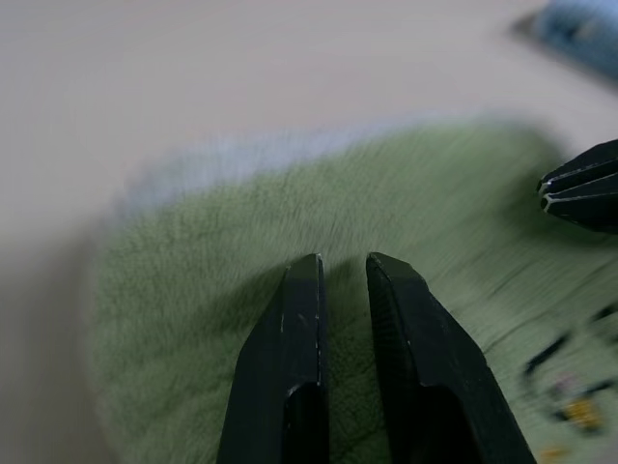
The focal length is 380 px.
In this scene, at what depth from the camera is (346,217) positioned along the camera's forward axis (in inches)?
4.49

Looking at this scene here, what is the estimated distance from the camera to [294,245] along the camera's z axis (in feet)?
0.343

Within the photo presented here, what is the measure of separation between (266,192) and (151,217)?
0.103 feet

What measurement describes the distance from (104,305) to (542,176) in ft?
0.501

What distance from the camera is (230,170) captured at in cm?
10.8

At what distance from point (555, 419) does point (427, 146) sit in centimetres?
9.1

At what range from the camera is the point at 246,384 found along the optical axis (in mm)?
61

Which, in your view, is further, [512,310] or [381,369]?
[512,310]

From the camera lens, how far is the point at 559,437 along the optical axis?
0.095 metres

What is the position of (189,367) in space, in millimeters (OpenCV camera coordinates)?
(-26, 29, 82)

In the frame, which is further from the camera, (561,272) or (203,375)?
(561,272)

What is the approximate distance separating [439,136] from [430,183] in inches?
0.88

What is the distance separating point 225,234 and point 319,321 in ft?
0.136

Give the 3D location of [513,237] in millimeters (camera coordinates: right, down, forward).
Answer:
(69, 1, 129)

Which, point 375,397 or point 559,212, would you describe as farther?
point 559,212

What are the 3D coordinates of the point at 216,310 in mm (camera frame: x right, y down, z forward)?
(-22, 18, 89)

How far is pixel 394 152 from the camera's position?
131 millimetres

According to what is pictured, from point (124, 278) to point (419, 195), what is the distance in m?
0.091

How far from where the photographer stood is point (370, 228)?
0.376 ft

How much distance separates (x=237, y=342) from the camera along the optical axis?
0.281 feet

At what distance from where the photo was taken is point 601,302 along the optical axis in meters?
0.122
